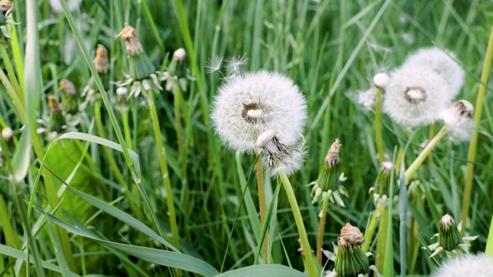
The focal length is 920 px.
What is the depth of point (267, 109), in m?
0.444
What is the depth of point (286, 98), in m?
0.445
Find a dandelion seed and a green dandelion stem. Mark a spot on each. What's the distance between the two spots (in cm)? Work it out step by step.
Dandelion seed: pixel (259, 110), depth ≈ 44.1 cm
Green dandelion stem: pixel (163, 168), depth ≈ 52.8 cm
Offset in the image plane ≈ 6.2 cm
Depth offset = 52.8 - 44.1 = 8.7 cm
Distance = √(offset in the image plane² + depth offset²) = √(6.2² + 8.7²) = 10.7 cm
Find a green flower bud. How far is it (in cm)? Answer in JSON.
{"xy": [449, 234], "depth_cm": 44.3}
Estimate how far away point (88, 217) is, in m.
0.582
